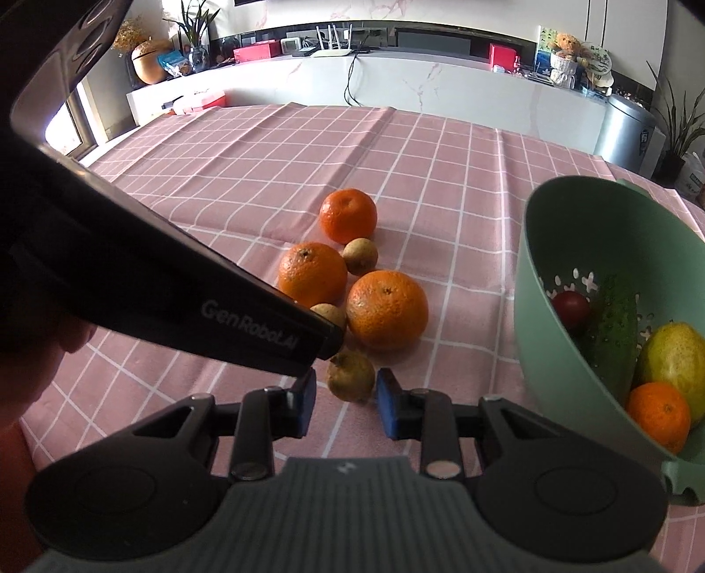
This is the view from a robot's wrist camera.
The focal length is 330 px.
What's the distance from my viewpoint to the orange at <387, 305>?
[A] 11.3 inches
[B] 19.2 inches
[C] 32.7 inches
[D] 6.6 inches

[D] 6.6 inches

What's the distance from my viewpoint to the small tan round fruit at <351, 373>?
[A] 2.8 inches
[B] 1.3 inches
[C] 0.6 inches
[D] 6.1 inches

[D] 6.1 inches

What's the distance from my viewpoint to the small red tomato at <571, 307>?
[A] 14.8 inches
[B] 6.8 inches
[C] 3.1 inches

[B] 6.8 inches

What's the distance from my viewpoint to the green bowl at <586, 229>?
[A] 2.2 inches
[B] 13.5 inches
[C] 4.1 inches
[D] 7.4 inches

[D] 7.4 inches

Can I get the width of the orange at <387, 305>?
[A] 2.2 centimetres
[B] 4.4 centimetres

[B] 4.4 centimetres

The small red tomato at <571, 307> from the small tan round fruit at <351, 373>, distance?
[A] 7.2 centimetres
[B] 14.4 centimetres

[B] 14.4 centimetres

